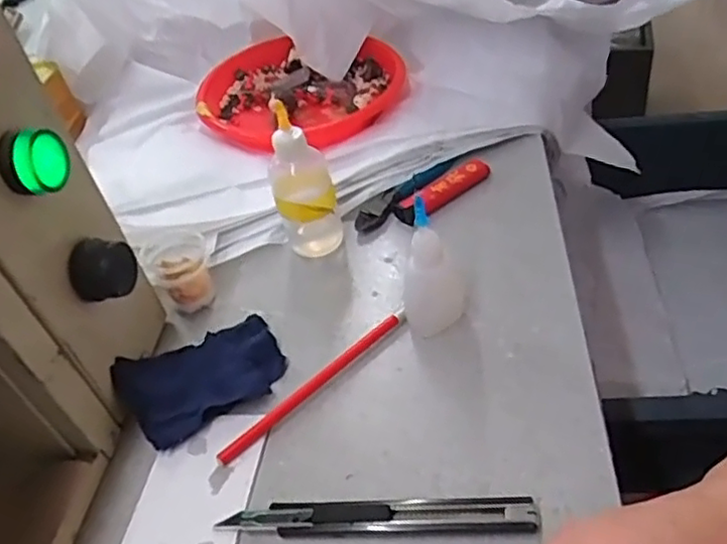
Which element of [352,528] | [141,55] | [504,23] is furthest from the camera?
[141,55]

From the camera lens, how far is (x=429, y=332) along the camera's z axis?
38.6 centimetres

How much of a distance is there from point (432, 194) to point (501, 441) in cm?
20.1

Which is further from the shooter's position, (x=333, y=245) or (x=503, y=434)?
(x=333, y=245)

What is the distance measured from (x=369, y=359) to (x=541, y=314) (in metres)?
0.11

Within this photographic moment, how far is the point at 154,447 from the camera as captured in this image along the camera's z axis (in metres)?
0.35

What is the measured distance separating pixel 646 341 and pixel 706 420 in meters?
0.18

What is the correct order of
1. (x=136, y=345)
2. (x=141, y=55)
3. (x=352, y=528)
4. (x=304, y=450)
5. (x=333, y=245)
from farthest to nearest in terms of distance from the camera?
(x=141, y=55) > (x=333, y=245) > (x=136, y=345) > (x=304, y=450) > (x=352, y=528)

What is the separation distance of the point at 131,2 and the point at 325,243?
0.36 m

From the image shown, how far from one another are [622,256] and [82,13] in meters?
0.59

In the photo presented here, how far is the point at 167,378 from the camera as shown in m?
0.38

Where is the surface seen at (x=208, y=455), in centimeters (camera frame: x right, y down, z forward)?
(-7.8, 9.4, 34.5)

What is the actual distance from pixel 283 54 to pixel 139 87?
5.38 inches

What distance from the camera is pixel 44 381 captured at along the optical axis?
31.3 centimetres

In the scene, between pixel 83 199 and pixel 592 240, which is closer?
pixel 83 199

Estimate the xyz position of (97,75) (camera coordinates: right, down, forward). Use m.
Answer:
(-0.244, -0.183, 0.630)

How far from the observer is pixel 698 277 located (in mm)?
686

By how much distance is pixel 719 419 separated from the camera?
0.44 metres

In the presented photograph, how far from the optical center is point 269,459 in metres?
0.34

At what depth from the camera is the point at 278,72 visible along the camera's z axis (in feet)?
2.10

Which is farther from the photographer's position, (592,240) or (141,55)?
(592,240)

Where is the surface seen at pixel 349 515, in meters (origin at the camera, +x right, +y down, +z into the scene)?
(-0.006, 0.111, 0.302)

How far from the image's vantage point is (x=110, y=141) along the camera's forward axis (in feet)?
1.94
